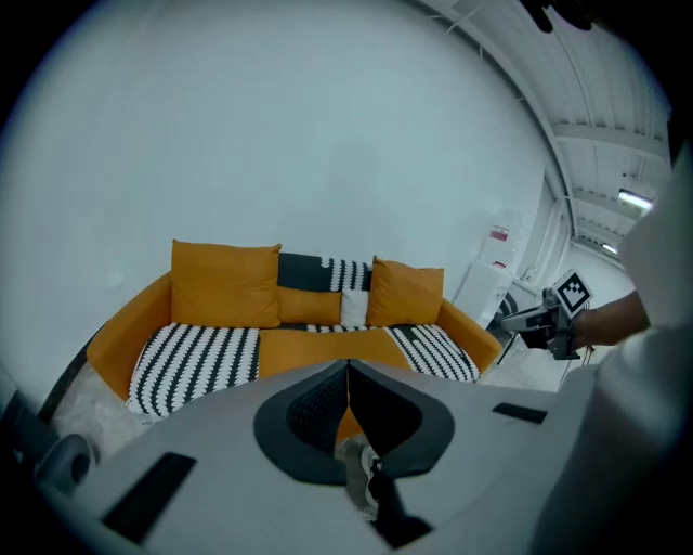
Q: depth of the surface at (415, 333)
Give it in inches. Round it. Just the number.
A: 34
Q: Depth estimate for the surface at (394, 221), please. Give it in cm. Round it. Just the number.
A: 91
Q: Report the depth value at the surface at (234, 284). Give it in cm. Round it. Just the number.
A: 60
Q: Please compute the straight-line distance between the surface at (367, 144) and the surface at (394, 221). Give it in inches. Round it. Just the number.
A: 18
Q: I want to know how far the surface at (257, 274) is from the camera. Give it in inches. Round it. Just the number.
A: 25
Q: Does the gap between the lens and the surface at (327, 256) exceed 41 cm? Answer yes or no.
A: yes
